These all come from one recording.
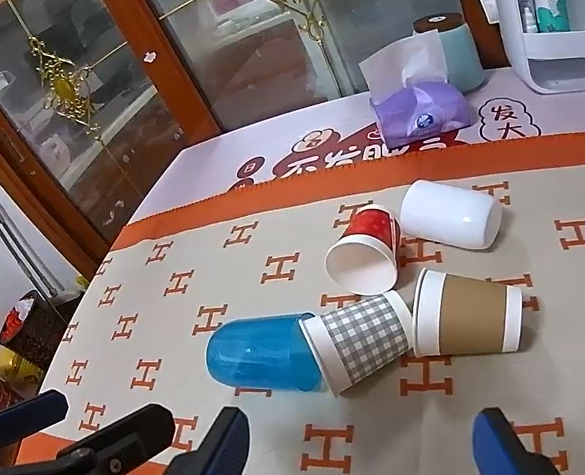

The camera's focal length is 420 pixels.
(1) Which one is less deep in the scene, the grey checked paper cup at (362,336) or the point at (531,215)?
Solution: grey checked paper cup at (362,336)
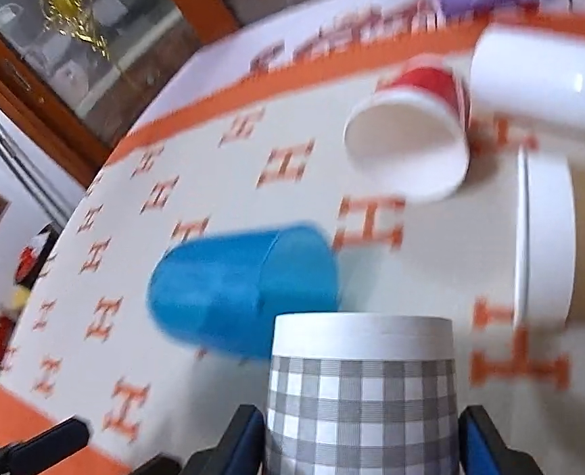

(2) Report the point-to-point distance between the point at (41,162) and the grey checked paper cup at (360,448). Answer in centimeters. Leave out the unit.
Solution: 156.7
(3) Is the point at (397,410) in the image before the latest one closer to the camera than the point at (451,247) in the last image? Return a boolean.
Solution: false
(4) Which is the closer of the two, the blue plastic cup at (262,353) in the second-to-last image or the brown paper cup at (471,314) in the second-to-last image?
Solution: brown paper cup
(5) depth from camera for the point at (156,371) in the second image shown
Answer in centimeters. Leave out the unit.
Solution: 27.8
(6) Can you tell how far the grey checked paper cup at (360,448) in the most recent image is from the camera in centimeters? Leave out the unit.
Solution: 8.6
